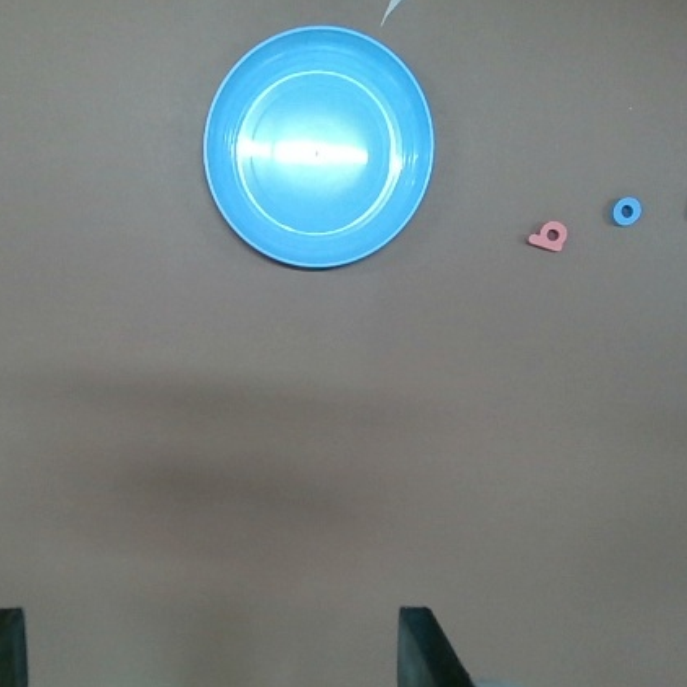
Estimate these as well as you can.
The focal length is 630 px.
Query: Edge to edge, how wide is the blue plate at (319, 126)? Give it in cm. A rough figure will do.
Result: I'd say 20 cm.
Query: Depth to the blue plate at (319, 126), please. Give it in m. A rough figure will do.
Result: It's roughly 0.55 m from the lens.
